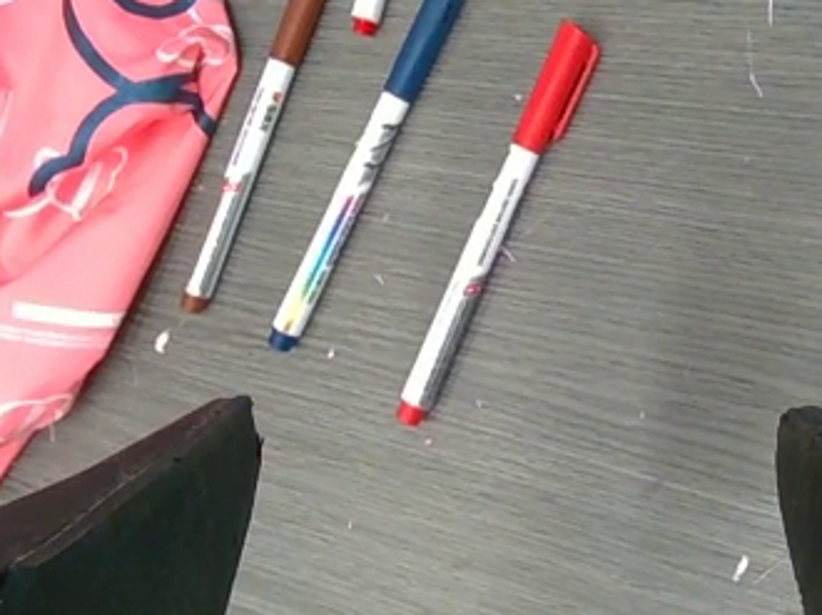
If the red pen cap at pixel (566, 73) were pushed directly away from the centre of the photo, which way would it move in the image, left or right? right
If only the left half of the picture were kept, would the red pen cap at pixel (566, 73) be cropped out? yes
